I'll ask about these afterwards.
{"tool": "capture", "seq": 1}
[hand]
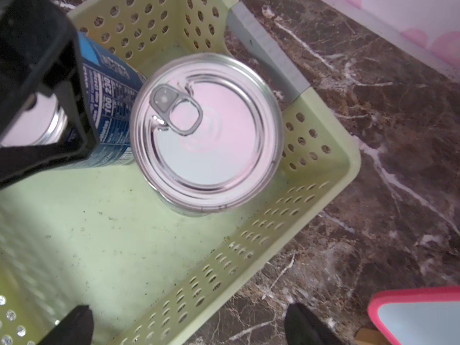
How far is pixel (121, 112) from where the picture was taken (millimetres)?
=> 140
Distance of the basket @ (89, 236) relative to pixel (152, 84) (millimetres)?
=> 156
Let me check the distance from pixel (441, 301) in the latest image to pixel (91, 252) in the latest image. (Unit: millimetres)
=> 257
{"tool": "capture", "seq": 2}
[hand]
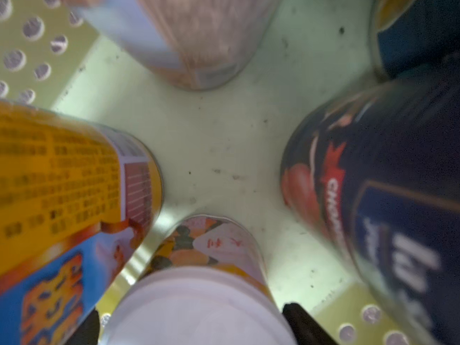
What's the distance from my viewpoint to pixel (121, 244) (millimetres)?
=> 82
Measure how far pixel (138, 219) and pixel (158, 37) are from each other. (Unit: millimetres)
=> 70
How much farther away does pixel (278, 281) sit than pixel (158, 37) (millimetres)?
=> 92
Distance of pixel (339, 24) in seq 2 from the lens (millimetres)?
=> 132
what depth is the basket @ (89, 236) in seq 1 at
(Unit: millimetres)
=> 205
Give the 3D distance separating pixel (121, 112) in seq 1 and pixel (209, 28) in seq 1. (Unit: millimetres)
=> 120
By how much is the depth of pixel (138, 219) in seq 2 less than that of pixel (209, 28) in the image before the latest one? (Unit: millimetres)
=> 113
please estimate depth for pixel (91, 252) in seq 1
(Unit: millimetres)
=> 203
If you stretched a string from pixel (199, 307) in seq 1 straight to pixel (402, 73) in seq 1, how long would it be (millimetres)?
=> 326
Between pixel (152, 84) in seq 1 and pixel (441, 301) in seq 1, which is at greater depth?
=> pixel (441, 301) in seq 1
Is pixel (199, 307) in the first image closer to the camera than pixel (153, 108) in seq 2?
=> no
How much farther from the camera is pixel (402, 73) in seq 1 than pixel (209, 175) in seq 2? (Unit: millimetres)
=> 179
